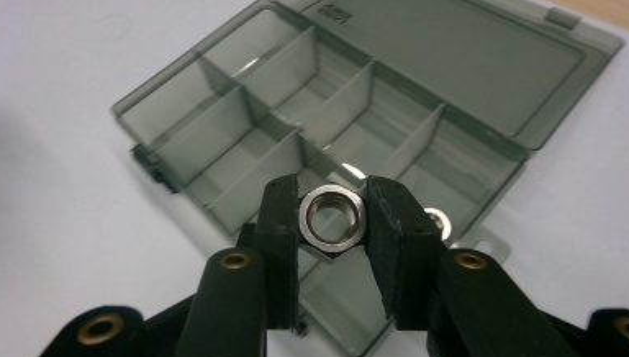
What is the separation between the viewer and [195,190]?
22.6 cm

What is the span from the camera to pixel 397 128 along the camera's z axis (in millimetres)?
235

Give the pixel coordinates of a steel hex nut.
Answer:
(331, 218)

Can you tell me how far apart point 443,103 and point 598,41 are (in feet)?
0.484

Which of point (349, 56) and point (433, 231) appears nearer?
point (433, 231)

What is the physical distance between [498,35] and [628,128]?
0.332ft

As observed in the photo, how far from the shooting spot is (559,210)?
0.204m

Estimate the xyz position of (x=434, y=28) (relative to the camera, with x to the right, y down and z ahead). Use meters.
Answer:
(0.090, -0.112, 0.269)

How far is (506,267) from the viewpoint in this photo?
0.192m

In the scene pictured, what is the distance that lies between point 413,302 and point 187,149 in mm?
170

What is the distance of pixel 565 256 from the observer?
0.193 metres

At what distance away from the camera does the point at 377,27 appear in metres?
0.274

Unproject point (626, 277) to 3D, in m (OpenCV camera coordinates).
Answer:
(0.159, 0.051, 0.186)

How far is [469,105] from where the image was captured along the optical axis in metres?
0.234

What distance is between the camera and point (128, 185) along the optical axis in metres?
0.233

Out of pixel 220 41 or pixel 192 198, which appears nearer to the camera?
pixel 192 198

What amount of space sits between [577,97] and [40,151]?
370mm

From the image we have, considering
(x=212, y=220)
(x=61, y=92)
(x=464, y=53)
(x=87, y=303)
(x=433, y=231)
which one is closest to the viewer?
(x=433, y=231)
